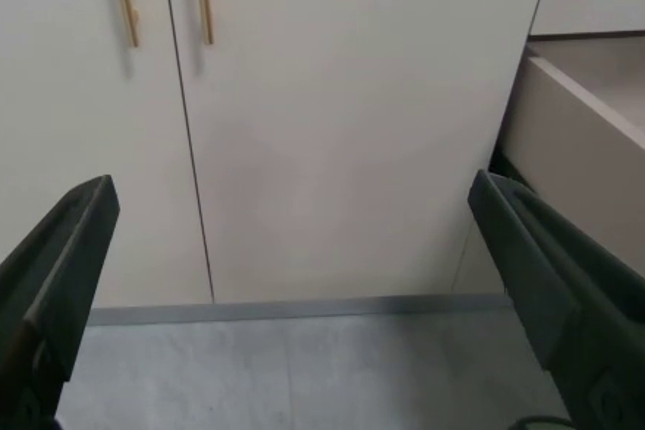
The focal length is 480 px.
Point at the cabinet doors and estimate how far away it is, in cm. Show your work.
Pixel: (305, 115)
Edge pixels: (189, 121), (499, 121)
Size in the image = 499 - 189 = 310 px
Physical size ≈ 40.4 cm
Distance = focal length * physical size / size in the image = 480 * 40.4 / 310 = 62.6 cm
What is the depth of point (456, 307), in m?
0.924
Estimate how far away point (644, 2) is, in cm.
54.0
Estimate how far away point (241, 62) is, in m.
0.568
